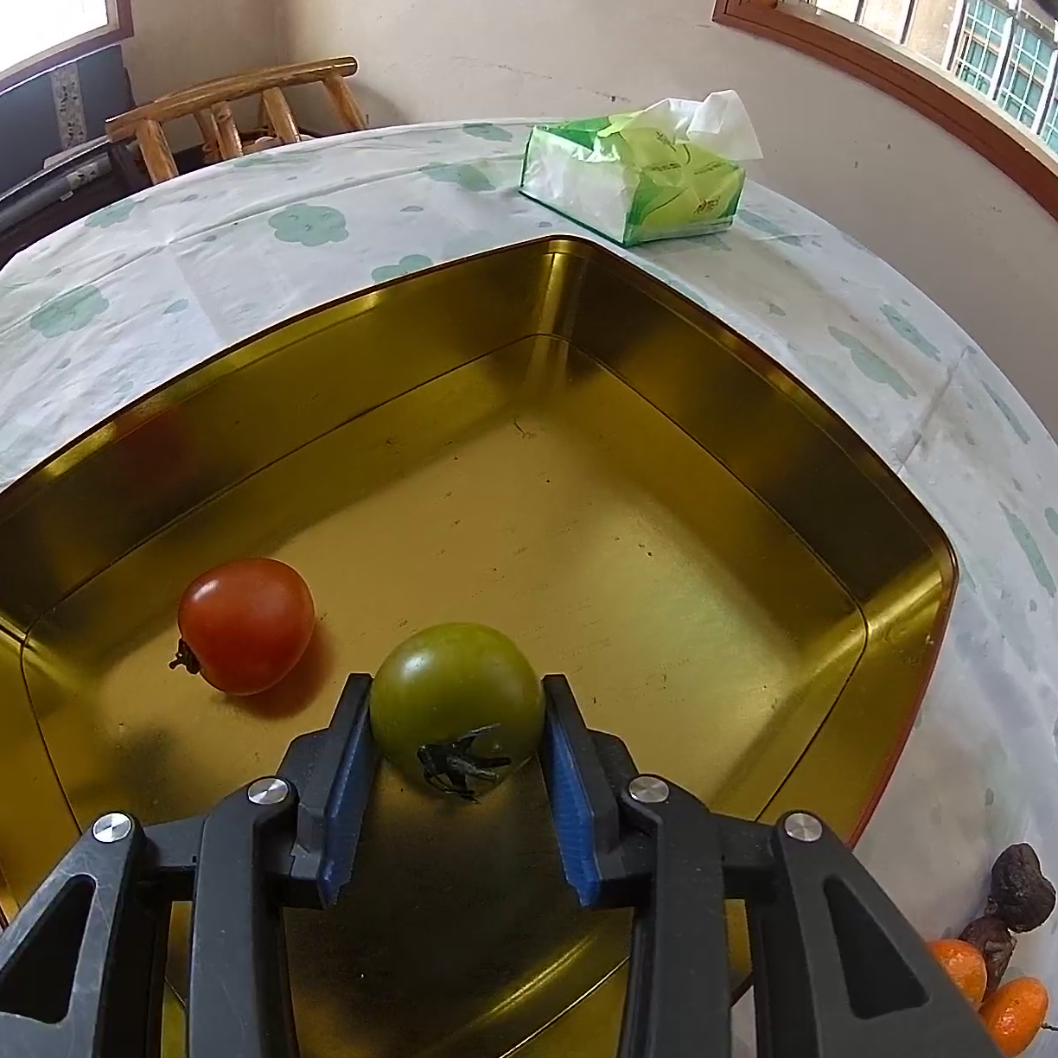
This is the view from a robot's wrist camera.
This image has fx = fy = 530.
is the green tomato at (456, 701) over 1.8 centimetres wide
Yes
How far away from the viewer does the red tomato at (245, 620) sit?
Approximately 11.0 centimetres
